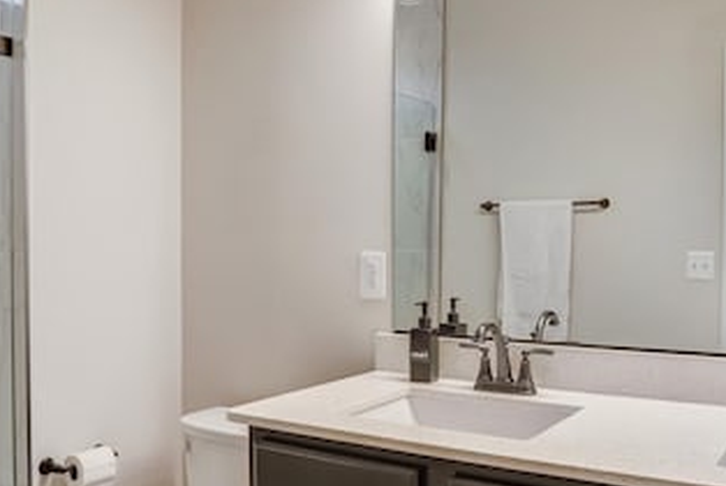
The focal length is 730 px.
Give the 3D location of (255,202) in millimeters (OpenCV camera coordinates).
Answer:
(-317, -122, 2270)

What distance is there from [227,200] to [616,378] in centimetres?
130

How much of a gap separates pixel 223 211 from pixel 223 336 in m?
0.39

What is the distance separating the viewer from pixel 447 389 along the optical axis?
68.4 inches

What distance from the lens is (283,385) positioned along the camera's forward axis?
7.30 feet

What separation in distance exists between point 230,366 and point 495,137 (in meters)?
1.11

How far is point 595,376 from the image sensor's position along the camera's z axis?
166 centimetres

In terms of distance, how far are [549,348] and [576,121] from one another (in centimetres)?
55

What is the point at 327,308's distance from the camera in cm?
212

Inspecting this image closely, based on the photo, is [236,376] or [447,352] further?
[236,376]

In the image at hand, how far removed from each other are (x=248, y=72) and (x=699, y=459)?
1690 mm

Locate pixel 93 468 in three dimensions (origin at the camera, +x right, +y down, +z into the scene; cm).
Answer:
(-73, 62, 209)

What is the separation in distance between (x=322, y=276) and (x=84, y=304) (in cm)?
68

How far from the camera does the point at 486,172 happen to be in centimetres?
188

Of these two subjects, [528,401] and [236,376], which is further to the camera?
[236,376]

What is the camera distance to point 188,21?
2.43 metres

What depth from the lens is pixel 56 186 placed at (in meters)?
2.10

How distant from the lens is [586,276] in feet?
5.65

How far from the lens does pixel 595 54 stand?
1.71 m

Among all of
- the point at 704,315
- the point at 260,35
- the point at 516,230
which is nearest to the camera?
the point at 704,315

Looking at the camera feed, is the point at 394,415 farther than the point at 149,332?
No

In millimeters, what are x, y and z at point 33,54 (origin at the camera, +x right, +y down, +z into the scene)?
(-863, -499, 2049)

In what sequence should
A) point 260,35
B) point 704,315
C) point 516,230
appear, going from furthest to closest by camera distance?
point 260,35
point 516,230
point 704,315
